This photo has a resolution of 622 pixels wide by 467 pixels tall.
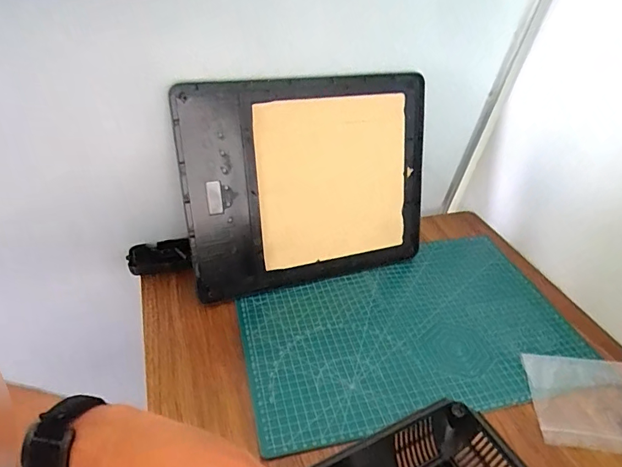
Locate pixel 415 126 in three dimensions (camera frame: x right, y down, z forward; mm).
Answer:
(150, -153, 624)

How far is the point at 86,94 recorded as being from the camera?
35.2 centimetres

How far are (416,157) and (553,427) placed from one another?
0.384 metres

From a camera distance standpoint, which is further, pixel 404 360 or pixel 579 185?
pixel 579 185

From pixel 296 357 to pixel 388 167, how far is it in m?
0.301

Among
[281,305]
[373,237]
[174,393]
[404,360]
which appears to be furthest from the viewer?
[373,237]

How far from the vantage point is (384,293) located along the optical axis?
0.630 metres

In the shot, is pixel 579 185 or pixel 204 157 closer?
pixel 204 157

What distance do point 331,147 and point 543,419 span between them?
416 millimetres

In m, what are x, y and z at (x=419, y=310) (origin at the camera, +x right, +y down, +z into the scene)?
(0.153, 0.108, 0.611)

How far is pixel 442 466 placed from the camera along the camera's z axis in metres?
0.427

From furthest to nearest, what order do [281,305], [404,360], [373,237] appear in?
[373,237], [281,305], [404,360]

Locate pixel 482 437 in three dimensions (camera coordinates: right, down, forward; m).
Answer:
(0.166, 0.198, 0.420)

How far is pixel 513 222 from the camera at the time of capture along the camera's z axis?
752mm

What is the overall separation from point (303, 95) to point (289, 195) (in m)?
0.133

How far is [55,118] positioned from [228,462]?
35.0cm

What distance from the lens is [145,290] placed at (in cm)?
59.6

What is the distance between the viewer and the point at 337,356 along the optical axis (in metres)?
0.531

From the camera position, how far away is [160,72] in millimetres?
480

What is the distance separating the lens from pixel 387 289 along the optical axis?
25.10 inches

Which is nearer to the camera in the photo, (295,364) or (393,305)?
(295,364)

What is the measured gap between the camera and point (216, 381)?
49.6 cm

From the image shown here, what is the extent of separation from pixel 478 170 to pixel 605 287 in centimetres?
29.4
